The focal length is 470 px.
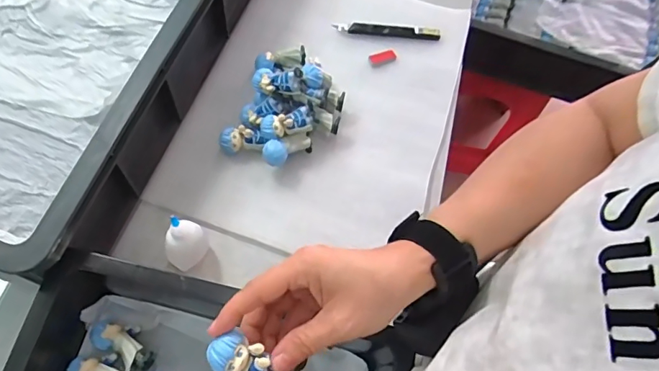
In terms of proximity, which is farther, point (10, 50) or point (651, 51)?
point (651, 51)

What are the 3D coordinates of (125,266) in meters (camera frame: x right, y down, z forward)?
(-0.174, 0.069, 0.381)

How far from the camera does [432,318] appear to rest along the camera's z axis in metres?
0.340

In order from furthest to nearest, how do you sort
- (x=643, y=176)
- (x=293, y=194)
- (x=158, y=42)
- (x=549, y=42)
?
(x=549, y=42), (x=293, y=194), (x=158, y=42), (x=643, y=176)

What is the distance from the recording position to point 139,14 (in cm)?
59.7

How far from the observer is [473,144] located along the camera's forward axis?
1328 millimetres

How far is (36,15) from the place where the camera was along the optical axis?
571 millimetres

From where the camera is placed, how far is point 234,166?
0.531 meters

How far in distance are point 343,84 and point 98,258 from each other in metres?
0.359

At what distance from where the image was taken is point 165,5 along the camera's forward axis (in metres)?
0.601

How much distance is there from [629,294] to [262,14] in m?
0.530

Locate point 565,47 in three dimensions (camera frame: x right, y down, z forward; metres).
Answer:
(0.405, -0.240, 0.873)

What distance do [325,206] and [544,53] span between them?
57.3cm

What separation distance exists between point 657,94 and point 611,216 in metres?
0.110

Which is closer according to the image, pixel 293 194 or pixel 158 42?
pixel 158 42

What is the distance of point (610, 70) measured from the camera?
857 millimetres

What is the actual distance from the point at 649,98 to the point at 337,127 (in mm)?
304

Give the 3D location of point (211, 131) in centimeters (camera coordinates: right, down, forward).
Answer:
(-14.6, -6.6, 56.1)

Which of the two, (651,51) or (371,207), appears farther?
(651,51)

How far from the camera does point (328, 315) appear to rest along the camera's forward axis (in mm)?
299

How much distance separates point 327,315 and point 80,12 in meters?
0.529

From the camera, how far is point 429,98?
0.607 m

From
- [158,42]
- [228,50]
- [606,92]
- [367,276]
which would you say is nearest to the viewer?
[367,276]
